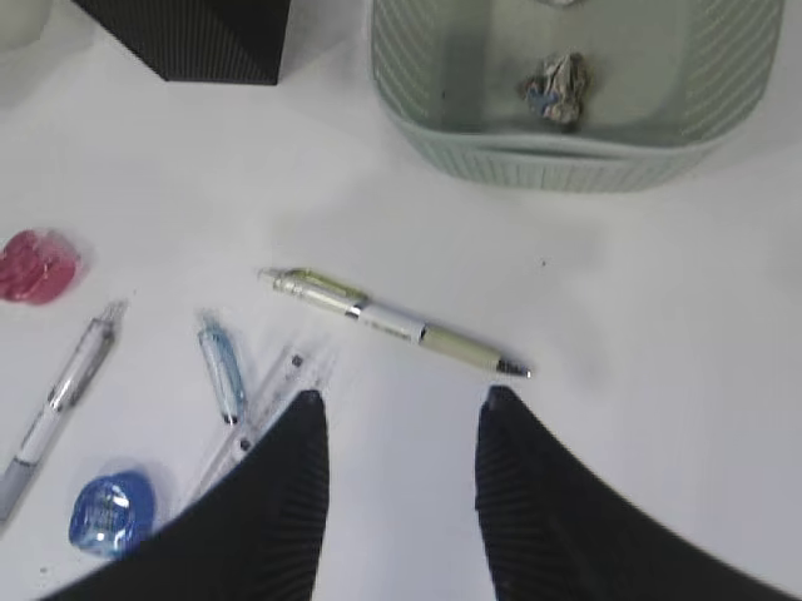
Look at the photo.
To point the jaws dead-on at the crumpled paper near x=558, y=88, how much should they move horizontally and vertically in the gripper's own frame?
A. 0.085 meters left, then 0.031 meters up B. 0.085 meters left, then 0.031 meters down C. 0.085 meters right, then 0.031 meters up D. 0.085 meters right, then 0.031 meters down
C. 0.085 meters right, then 0.031 meters up
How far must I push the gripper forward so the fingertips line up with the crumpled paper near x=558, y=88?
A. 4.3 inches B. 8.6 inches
B. 8.6 inches
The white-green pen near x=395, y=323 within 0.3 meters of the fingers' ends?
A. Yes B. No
A. Yes
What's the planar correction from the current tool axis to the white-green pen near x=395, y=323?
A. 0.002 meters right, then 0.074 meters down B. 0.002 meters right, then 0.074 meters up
A. 0.002 meters right, then 0.074 meters down
